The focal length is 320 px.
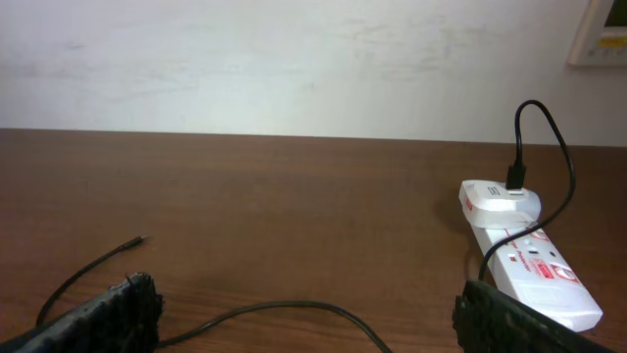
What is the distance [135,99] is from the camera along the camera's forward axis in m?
0.652

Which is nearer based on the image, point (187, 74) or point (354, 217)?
point (354, 217)

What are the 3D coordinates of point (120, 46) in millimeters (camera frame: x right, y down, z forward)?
(-364, -246, 602)

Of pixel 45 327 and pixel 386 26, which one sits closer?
pixel 45 327

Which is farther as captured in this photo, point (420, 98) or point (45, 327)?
point (420, 98)

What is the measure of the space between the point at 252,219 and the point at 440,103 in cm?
39.6

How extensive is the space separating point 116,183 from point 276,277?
0.335m

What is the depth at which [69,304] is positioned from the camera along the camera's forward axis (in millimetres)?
299

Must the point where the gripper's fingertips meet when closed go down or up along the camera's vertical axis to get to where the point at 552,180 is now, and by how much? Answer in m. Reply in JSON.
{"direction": "up", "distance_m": 0.027}

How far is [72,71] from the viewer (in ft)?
2.102

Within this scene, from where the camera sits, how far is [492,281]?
309 mm

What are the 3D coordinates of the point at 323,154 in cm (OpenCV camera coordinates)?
(2.3, -3.7, 57.0)

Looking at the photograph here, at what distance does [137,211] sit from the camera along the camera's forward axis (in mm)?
431

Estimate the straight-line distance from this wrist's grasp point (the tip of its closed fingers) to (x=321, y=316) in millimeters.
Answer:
208

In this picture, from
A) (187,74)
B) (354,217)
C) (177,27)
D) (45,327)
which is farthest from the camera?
(187,74)

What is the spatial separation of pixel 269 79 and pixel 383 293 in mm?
438

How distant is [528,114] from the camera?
0.560 m

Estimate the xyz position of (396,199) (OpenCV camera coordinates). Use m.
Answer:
(0.118, 0.033, 0.439)

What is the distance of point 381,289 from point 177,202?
0.989ft

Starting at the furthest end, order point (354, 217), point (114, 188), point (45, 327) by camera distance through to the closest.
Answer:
point (114, 188)
point (354, 217)
point (45, 327)

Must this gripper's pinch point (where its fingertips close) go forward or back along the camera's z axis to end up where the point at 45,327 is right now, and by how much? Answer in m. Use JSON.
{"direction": "back", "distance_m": 0.033}

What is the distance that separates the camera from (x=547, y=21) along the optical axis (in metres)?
0.487

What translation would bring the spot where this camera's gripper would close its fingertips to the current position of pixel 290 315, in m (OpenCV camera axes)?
(-0.018, 0.090, 0.188)

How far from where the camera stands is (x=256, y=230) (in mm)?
388

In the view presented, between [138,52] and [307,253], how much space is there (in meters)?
0.522

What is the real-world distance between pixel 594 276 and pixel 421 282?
172mm

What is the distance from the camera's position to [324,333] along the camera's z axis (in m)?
0.267
